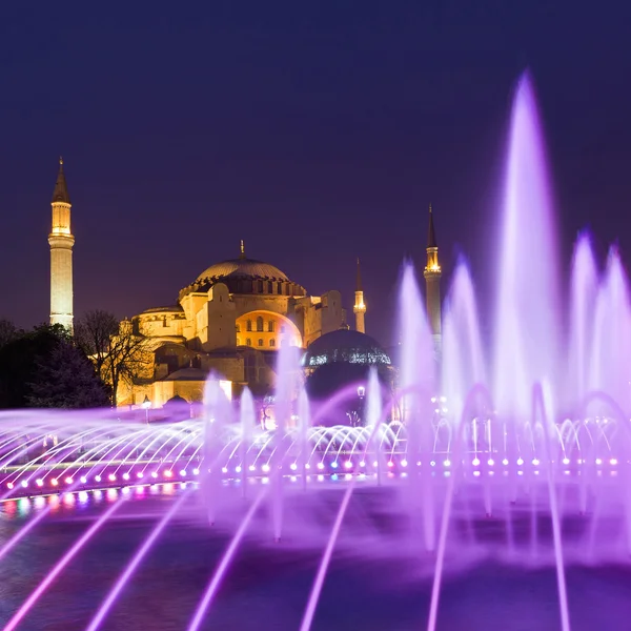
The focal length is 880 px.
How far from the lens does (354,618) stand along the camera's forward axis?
7.64 metres

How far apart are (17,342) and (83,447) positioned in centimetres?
1080

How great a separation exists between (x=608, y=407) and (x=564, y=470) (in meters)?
12.7

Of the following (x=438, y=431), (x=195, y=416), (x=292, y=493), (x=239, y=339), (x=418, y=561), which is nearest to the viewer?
(x=418, y=561)

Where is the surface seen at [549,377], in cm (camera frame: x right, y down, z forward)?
(920, 242, 3466)

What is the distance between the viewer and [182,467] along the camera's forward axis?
919 inches

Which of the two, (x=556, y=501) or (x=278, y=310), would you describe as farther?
(x=278, y=310)

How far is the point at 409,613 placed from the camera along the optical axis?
7.73 meters

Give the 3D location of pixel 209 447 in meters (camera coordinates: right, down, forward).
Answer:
(-2.81, 3.51, 23.47)

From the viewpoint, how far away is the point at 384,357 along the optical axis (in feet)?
182

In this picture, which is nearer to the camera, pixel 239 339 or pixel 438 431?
pixel 438 431

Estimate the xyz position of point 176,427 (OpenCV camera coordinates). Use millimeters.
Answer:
(-6201, 4984, 39219)

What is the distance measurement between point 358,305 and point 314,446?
4596 centimetres

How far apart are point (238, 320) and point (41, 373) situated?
3585 centimetres

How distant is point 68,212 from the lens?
49.9 meters

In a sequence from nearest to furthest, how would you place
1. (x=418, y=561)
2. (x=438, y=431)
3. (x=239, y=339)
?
(x=418, y=561) < (x=438, y=431) < (x=239, y=339)

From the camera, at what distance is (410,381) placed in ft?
161

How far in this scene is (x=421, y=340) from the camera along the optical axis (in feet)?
130

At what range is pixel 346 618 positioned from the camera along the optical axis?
25.1 feet

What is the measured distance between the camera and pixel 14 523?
13.7 meters

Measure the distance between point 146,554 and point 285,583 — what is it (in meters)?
2.45

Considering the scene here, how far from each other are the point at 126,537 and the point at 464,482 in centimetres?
822

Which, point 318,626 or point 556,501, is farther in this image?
point 556,501
